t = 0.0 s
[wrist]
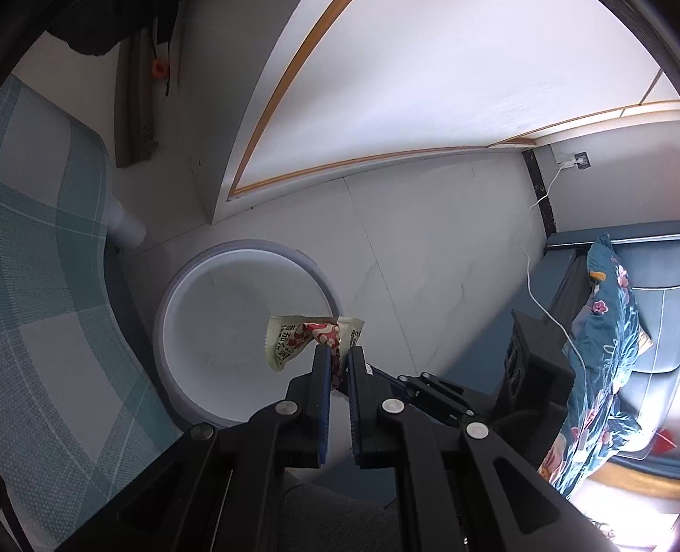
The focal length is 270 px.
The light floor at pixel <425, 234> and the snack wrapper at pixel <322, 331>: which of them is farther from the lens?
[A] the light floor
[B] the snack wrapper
[A] the light floor

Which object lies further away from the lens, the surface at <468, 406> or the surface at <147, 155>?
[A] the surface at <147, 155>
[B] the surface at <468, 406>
[A] the surface at <147, 155>

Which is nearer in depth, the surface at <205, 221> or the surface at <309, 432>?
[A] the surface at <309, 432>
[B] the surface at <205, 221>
[A] the surface at <309, 432>

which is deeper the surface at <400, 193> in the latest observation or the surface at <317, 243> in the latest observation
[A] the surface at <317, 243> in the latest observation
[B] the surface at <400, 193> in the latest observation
[B] the surface at <400, 193> in the latest observation

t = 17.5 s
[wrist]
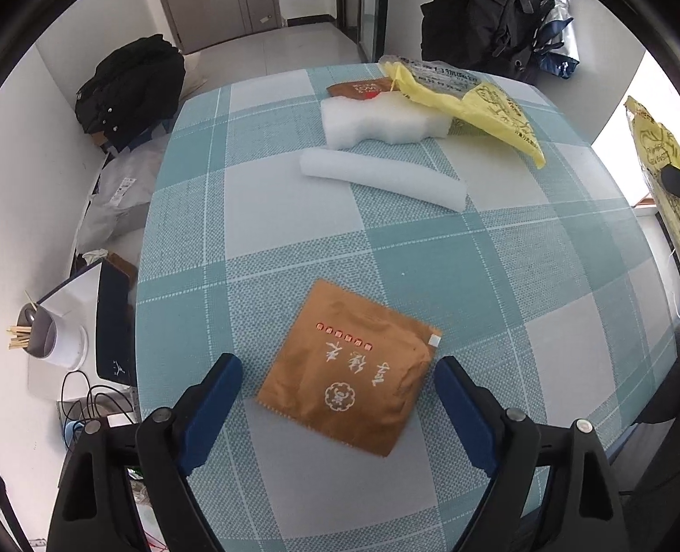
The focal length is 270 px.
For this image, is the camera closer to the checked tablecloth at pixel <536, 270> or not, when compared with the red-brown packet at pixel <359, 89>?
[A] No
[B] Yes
[B] Yes

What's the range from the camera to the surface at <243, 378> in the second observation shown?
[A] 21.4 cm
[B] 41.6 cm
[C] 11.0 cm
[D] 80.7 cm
[C] 11.0 cm

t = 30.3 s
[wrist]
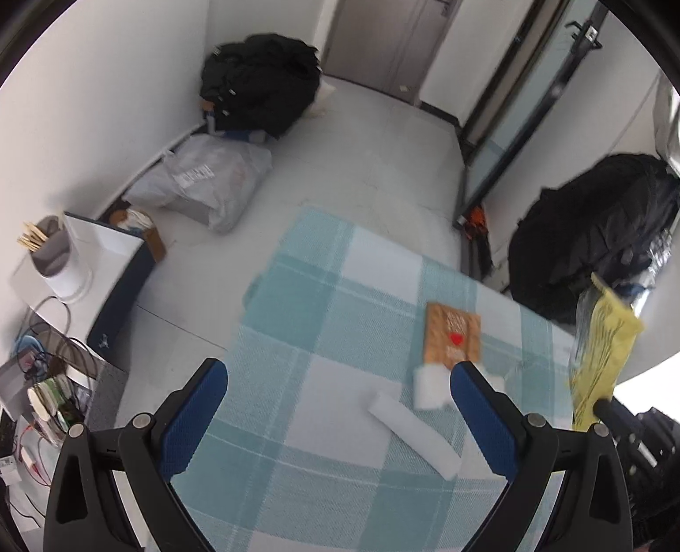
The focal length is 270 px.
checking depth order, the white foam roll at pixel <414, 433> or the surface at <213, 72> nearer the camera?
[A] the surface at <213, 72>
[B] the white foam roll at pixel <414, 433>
[B] the white foam roll at pixel <414, 433>

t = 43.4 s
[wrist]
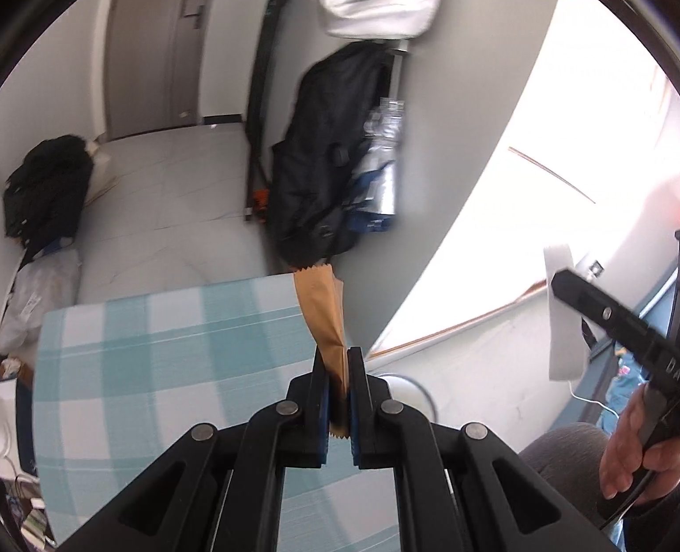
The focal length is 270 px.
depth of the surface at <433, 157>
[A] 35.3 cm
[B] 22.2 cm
[A] 35.3 cm

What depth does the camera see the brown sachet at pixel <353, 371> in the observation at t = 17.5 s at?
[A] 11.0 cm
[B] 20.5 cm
[A] 11.0 cm

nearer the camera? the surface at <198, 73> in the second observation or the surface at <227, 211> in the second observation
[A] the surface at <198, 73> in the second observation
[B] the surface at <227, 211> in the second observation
[B] the surface at <227, 211> in the second observation

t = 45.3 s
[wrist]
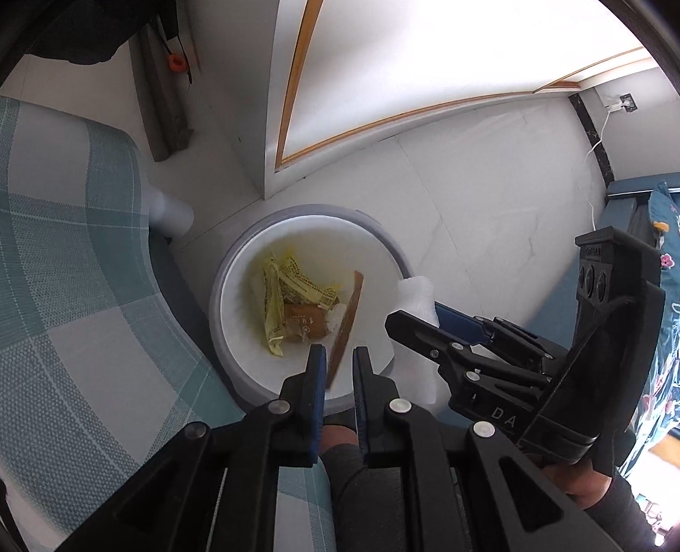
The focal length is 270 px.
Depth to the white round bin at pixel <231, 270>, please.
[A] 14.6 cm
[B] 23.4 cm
[B] 23.4 cm

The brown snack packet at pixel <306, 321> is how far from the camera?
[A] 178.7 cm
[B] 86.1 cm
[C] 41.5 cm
[C] 41.5 cm

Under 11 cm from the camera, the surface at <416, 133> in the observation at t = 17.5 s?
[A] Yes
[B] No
[B] No

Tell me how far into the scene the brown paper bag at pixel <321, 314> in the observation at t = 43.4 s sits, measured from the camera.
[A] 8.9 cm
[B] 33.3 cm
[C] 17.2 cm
[A] 8.9 cm

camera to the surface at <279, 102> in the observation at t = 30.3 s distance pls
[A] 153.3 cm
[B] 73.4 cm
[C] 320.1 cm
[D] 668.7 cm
[B] 73.4 cm

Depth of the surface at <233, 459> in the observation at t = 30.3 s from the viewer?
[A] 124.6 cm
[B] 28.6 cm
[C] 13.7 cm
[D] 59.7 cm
[C] 13.7 cm

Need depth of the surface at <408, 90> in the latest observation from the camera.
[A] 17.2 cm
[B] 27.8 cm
[B] 27.8 cm

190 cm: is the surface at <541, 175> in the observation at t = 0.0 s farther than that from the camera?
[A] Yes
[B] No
[B] No

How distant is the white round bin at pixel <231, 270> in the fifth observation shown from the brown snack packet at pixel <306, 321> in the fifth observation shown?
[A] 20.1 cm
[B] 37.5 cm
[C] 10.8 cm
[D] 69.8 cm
[A] 20.1 cm

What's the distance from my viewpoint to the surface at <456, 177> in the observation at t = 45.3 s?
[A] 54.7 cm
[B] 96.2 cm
[A] 54.7 cm

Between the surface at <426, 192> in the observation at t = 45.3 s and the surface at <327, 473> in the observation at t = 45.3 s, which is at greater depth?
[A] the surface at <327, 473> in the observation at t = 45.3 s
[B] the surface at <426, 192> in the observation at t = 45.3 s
[B] the surface at <426, 192> in the observation at t = 45.3 s

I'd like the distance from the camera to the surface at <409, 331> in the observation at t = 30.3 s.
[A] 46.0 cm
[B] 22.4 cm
[B] 22.4 cm

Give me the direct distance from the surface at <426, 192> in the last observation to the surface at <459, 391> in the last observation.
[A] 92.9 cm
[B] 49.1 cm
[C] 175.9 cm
[B] 49.1 cm

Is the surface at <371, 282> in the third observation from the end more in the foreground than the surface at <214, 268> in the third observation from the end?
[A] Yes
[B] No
[A] Yes

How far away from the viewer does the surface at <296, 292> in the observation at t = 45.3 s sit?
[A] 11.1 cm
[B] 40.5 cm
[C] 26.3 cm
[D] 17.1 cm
[B] 40.5 cm

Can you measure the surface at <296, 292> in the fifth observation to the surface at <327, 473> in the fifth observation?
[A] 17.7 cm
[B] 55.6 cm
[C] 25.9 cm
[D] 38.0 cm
[C] 25.9 cm

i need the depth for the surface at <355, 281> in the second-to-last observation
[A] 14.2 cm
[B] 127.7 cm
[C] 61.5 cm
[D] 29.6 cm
[C] 61.5 cm

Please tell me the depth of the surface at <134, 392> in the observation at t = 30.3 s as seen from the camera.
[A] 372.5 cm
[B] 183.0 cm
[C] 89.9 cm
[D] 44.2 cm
[D] 44.2 cm

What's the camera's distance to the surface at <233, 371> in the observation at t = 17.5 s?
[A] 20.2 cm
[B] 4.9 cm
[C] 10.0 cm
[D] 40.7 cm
[C] 10.0 cm

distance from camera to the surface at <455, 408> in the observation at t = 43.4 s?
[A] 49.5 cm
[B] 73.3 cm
[B] 73.3 cm

